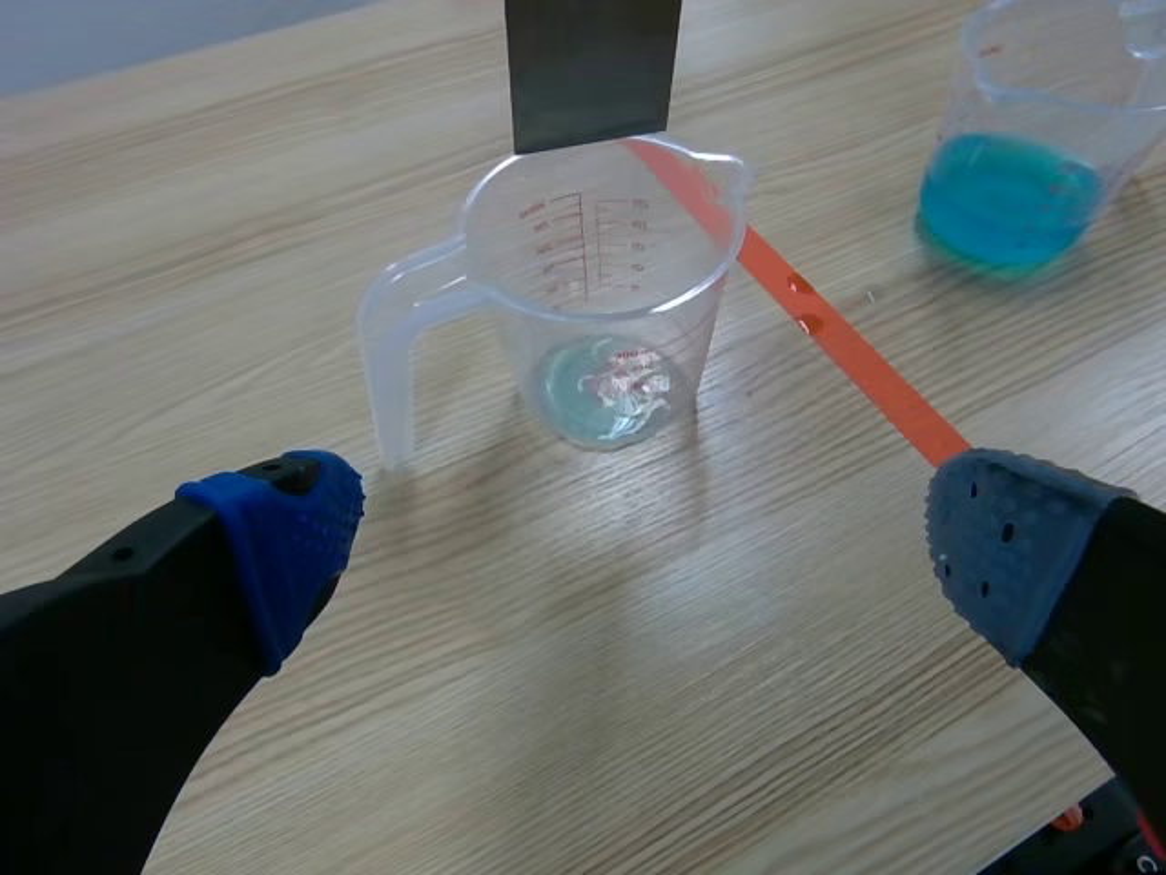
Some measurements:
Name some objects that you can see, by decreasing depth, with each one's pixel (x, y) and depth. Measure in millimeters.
- clear plastic measuring cup: [600, 288], 308 mm
- orange tape strip: [869, 370], 305 mm
- clear plastic measuring cup: [1055, 106], 268 mm

